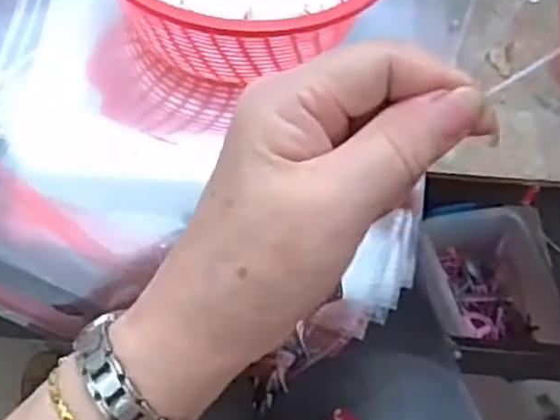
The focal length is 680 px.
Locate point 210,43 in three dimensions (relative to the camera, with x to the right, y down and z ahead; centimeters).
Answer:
(-3.8, -9.1, 36.3)

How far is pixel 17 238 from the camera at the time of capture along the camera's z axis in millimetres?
378

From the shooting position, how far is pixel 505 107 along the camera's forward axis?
0.448 meters

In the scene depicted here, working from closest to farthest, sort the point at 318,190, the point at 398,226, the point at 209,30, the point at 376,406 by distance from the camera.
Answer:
the point at 318,190 < the point at 209,30 < the point at 398,226 < the point at 376,406

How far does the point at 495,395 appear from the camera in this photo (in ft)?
4.168

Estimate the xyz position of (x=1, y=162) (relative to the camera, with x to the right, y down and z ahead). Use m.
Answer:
(-0.158, -0.027, 0.372)

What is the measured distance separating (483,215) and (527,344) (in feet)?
0.718

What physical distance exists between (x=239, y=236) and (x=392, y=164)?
50 millimetres

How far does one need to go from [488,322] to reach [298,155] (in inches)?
39.14

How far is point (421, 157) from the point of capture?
20.9 cm

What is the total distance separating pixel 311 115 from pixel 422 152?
3.5cm

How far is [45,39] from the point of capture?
425mm

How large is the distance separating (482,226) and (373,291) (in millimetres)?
828

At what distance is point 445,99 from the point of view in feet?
0.699

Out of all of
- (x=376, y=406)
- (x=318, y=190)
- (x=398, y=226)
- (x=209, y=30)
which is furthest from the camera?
(x=376, y=406)

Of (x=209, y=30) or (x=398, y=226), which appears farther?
(x=398, y=226)

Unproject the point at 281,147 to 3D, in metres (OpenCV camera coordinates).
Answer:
(0.000, -0.019, 0.205)

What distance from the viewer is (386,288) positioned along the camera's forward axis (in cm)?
39.7

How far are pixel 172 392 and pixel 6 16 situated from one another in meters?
0.317

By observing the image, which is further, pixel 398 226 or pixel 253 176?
pixel 398 226

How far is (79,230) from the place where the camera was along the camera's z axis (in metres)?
0.392

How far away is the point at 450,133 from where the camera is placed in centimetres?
21.5

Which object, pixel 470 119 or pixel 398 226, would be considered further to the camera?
pixel 398 226
